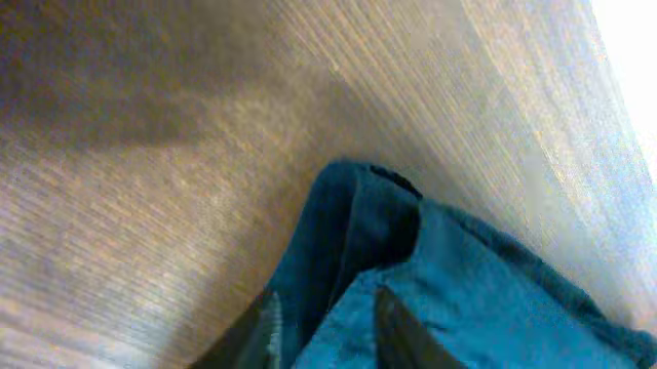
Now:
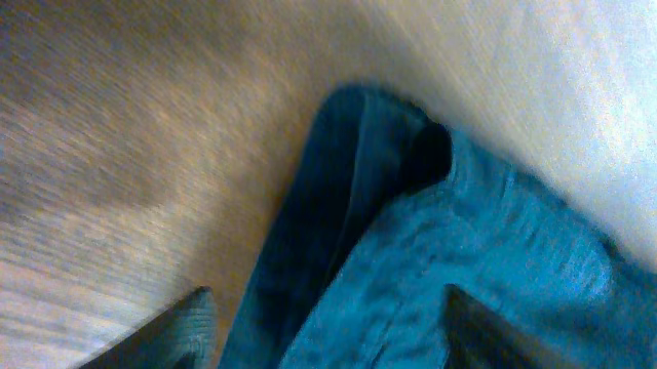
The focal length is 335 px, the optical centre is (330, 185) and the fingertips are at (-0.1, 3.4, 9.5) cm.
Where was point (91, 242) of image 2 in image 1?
[110, 292]
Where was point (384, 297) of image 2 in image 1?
[359, 355]
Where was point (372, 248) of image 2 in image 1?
[345, 311]
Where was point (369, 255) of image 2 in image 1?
[342, 317]
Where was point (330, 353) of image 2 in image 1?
out of view
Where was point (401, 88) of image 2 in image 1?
[399, 166]
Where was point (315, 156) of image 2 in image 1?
[311, 220]
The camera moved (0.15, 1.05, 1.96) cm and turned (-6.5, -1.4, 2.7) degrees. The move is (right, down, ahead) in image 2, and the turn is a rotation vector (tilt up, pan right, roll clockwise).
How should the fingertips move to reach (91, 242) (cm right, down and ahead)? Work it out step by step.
Match in image 1: (110, 292)
Lens distortion: small
Corrected for the turn = (110, 292) rotated by (6.5, 1.4, -2.7) degrees = (132, 260)
Parallax in x = 132 − 91 = 41 px
Pixels from centre = 132 − 330 = -198 px
Depth = (focal length × move right − pixels from centre × move ahead) ÷ parallax = (335 × 0.15 − (-198) × 1.96) ÷ 41 = (50.25 − (-388.08)) ÷ 41 = 438.33 ÷ 41 = 10.7 cm
Right of the camera = (x − centre x) × depth ÷ focal length = (91 − 330) × 10.7 ÷ 335 = -7.6 cm
Down from the camera = (y − centre y) × depth ÷ focal length = (242 − 185) × 10.7 ÷ 335 = 1.8 cm
Offset = (right, down, depth) − fingertips = (-7.6, 1.8, 10.7) − (-0.1, 3.4, 9.5) = (-7.5, -1.6, 1.2) cm
Between the fingers? no
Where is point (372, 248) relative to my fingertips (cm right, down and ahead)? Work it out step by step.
Match in image 1: (345, 311)
Lens distortion: too large to triangulate
Depth by eye ≈ 15.8 cm
Right of the camera = (x − centre x) × depth ÷ focal length = (372 − 330) × 15.8 ÷ 335 = 2.0 cm
Down from the camera = (y − centre y) × depth ÷ focal length = (248 − 185) × 15.8 ÷ 335 = 3.0 cm
Offset = (right, down, depth) − fingertips = (2.0, 3.0, 15.8) − (-0.1, 3.4, 9.5) = (2.1, -0.4, 6.3) cm
Between the fingers? no
